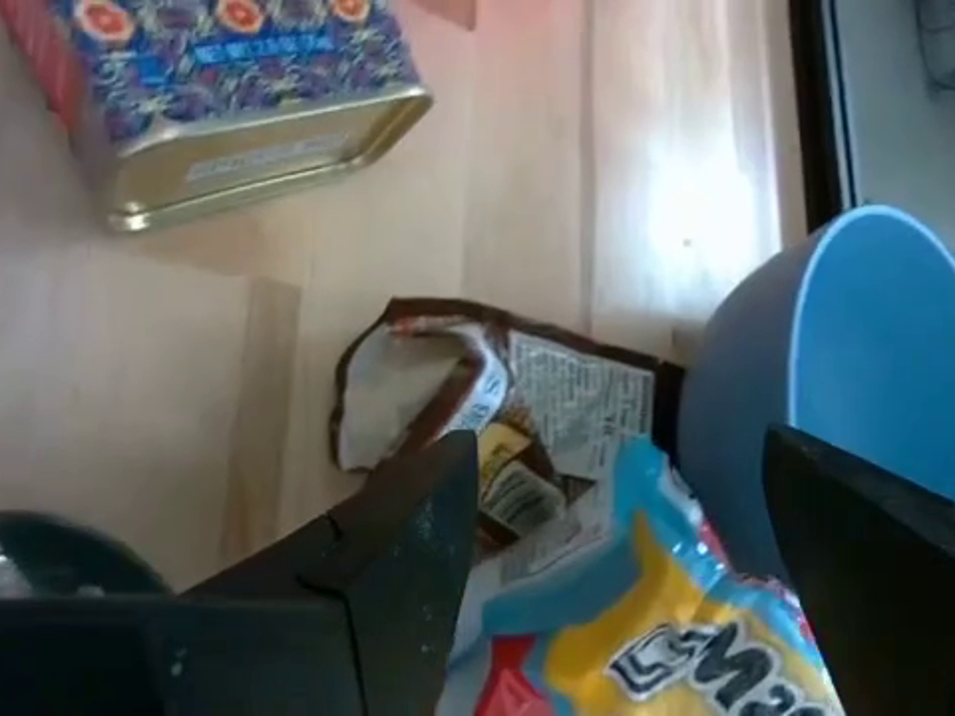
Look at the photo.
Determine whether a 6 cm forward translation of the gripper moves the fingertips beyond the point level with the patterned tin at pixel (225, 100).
Yep.
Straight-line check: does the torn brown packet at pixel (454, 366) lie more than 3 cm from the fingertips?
Yep.
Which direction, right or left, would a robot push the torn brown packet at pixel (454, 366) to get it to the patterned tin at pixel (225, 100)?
Left.
